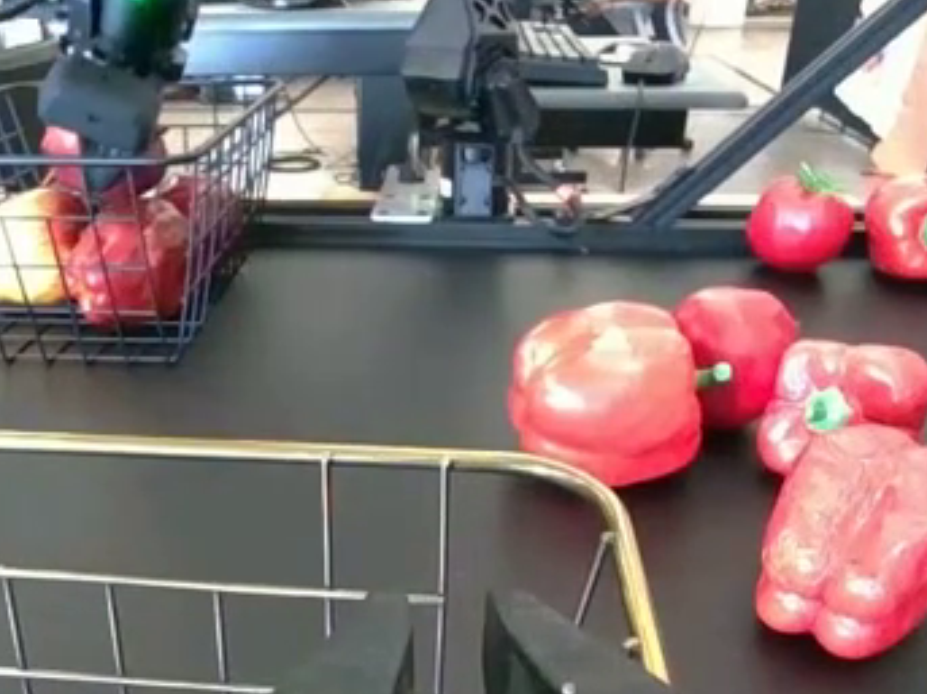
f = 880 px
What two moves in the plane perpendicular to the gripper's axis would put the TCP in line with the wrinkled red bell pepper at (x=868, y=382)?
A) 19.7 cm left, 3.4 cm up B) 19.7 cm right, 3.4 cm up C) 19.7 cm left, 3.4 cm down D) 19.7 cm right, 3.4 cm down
D)

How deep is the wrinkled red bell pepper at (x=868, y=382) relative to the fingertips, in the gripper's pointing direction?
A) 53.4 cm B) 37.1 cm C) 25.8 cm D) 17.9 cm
C)

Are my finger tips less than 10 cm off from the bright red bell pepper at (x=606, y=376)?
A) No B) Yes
A)

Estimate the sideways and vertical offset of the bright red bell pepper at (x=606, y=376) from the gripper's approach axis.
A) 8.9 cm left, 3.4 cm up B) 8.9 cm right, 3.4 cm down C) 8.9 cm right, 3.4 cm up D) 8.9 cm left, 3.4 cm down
B)

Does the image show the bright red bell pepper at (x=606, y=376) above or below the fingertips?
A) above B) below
A)

